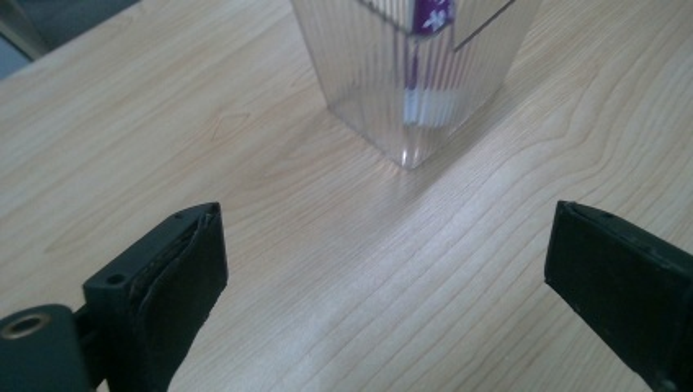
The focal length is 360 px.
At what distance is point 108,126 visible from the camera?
26.5 cm

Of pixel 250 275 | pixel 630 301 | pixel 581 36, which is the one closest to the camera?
pixel 630 301

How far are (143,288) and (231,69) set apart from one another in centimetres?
25.0

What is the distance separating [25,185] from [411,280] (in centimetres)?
27.4

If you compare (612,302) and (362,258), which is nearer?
(612,302)

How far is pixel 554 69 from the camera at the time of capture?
0.241m

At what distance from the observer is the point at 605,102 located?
0.226 meters

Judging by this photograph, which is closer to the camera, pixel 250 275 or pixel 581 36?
pixel 250 275

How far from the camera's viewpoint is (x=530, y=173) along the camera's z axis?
0.212m

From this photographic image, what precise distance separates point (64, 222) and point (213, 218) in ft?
0.707

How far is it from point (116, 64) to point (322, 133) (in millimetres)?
194

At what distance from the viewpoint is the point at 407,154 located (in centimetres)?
20.6

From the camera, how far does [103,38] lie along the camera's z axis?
309 mm

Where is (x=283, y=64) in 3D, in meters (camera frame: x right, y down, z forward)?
(-0.049, -0.101, 0.272)

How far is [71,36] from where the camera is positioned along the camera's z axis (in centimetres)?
127.3

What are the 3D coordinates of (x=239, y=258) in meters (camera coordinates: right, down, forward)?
(-0.064, 0.037, 0.210)

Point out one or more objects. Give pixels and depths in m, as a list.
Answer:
- cup (412, 74): 0.144 m

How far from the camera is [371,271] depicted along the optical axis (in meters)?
0.198
